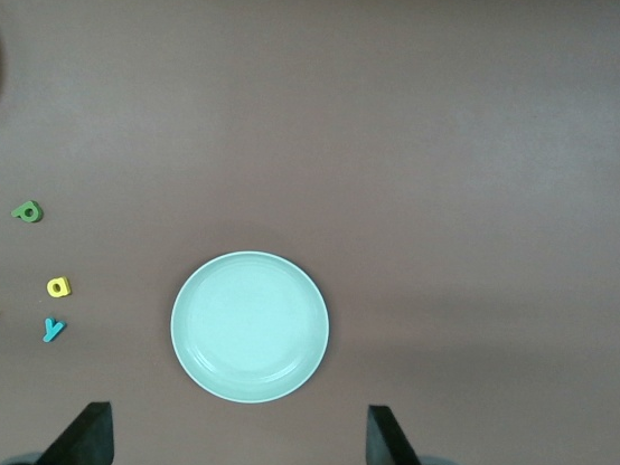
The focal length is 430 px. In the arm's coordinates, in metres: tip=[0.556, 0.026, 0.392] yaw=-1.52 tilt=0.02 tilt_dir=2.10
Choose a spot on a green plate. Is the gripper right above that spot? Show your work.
Green plate: pixel (251, 320)
Going straight down, the gripper lands at: (267, 266)
Gap right in the image ≈ -0.023 m
Gap up in the image ≈ -0.072 m
Image right, in the arm's axes = (cos(yaw), sin(yaw)) = (cos(-1.52), sin(-1.52)) = (0.051, -0.999)
Image up, in the arm's axes = (-sin(yaw), cos(yaw)) = (0.999, 0.051)
Move = gap right × image right + gap up × image up = -0.023 × (0.051, -0.999) + (-0.072) × (0.999, 0.051) = (-0.073, 0.019) m
Goal = tip + move = (0.556, 0.026) + (-0.073, 0.019) = (0.483, 0.045) m
Length of the move = √((-0.073)² + 0.019²) = 0.075 m
Lined up (within 0.02 m)? 0.075 ≥ 0.02, so no
